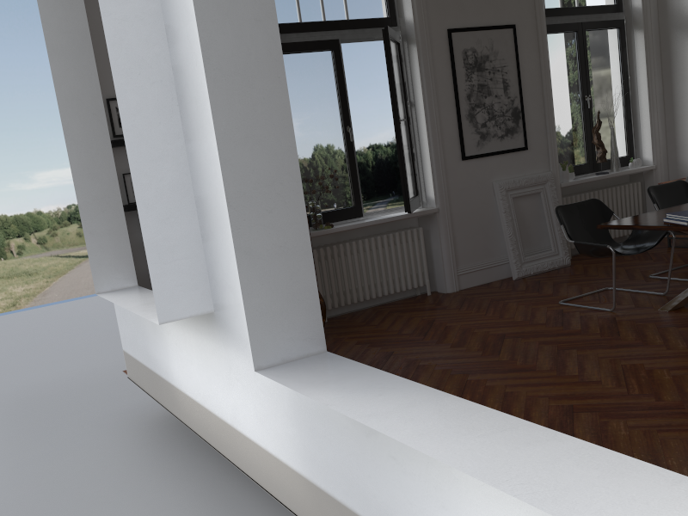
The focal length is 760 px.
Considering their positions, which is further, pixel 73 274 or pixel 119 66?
pixel 73 274

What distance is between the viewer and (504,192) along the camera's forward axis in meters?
8.19

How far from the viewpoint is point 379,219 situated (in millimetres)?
7506

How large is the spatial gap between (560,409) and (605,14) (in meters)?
6.45

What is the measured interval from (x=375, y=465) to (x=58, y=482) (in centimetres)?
350

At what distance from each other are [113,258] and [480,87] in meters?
4.43

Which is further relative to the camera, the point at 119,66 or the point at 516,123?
the point at 516,123

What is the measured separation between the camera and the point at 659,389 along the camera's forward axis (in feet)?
14.5

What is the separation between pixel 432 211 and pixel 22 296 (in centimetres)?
501

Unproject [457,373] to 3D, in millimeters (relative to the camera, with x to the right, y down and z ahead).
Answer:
(779, 798, 5242)

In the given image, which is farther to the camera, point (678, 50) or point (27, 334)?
point (27, 334)

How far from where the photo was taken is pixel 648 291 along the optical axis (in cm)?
675

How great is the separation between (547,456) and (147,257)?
2.59 metres

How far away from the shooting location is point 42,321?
12323mm

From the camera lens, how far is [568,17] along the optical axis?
352 inches

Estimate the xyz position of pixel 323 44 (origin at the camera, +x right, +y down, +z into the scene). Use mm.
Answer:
(-196, -2058, 7433)

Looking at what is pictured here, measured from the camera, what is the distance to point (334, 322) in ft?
24.1

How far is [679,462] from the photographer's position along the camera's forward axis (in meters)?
3.48

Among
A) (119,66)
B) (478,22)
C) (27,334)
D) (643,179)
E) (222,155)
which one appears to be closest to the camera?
(222,155)

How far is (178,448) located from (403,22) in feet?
15.5

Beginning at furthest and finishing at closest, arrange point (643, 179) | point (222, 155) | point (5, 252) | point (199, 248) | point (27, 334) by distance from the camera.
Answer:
point (27, 334) → point (643, 179) → point (5, 252) → point (199, 248) → point (222, 155)

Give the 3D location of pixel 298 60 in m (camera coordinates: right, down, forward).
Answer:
(-0.43, -1.88, 7.34)

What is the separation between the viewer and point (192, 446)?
5675 millimetres
